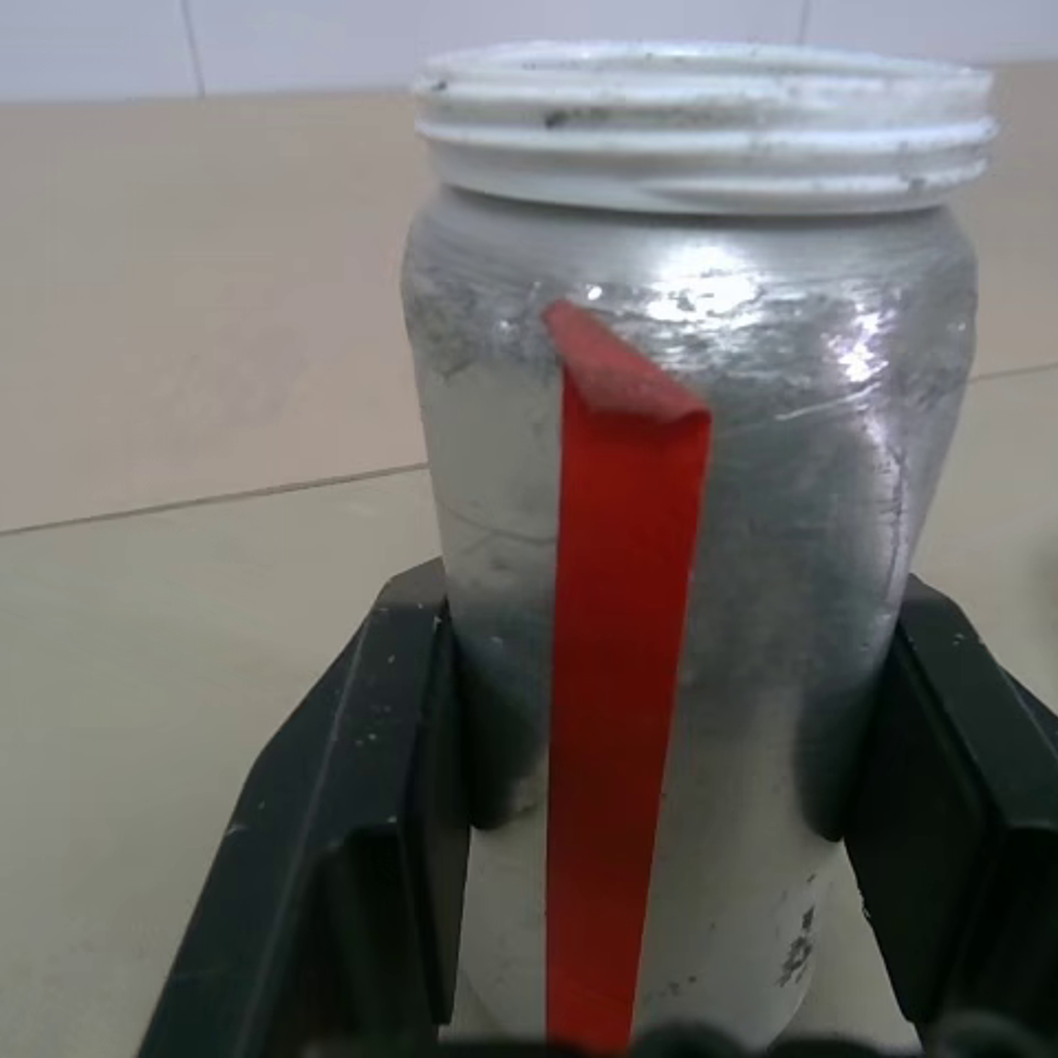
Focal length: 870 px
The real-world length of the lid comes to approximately 0.041 metres.
